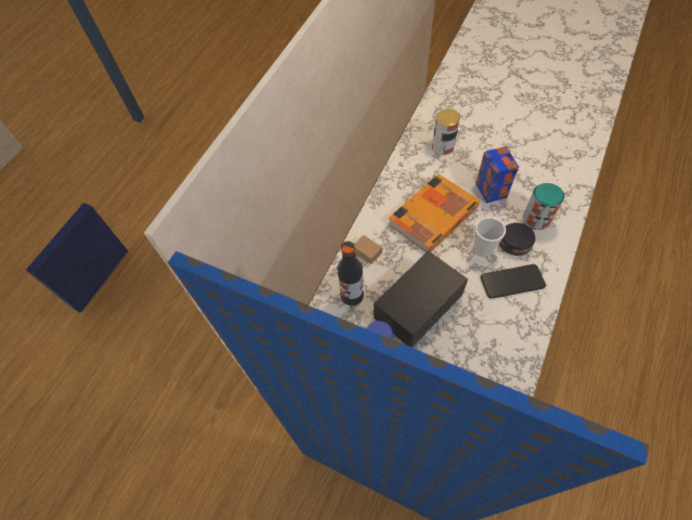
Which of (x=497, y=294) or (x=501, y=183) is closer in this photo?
(x=497, y=294)

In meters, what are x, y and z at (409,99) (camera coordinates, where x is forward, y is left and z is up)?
(2.643, -0.335, 0.850)

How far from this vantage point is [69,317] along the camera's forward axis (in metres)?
2.237

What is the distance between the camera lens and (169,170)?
8.816ft

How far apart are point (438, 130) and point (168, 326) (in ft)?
4.855

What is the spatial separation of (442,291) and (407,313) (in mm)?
100

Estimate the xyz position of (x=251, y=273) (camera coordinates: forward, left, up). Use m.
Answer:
(1.552, 0.301, -0.043)

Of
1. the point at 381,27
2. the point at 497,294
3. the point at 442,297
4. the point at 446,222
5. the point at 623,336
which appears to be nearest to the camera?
the point at 442,297

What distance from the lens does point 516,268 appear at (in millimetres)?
1275

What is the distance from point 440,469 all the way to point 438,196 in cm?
72.3

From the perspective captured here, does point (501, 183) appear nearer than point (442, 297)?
No

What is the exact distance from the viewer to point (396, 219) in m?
1.345

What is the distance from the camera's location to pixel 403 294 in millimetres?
1168

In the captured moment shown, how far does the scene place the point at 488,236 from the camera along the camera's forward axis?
130.7cm

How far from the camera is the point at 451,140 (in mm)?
1443

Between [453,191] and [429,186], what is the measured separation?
0.066 metres

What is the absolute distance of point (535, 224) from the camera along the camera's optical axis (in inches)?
52.02
